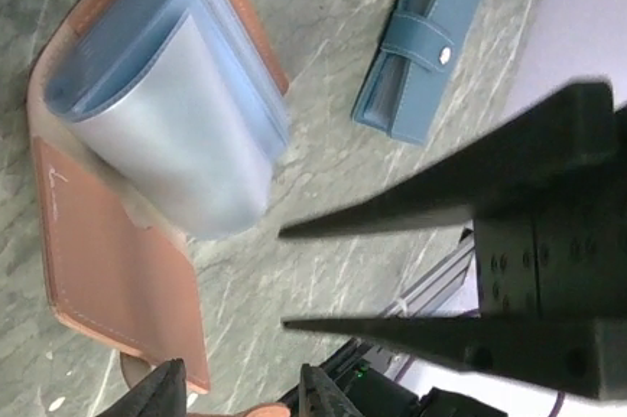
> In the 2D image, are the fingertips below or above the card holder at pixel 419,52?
below
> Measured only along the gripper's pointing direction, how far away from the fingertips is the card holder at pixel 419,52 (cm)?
24.2 centimetres
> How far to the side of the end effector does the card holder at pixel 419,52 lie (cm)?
8.7 centimetres to the right
